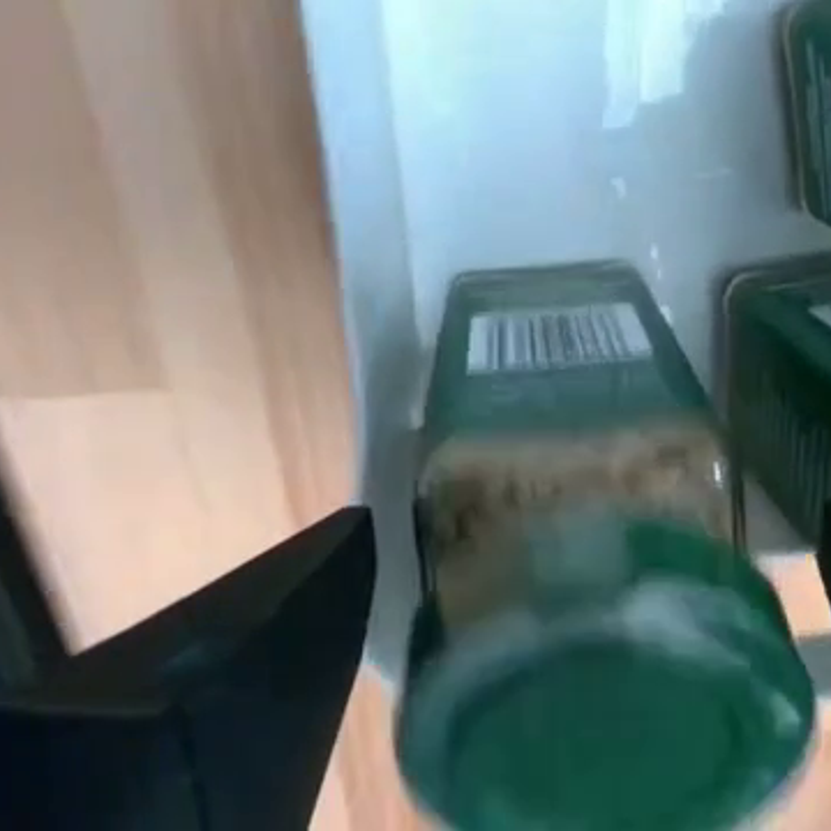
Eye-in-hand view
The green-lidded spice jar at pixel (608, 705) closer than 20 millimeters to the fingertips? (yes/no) no
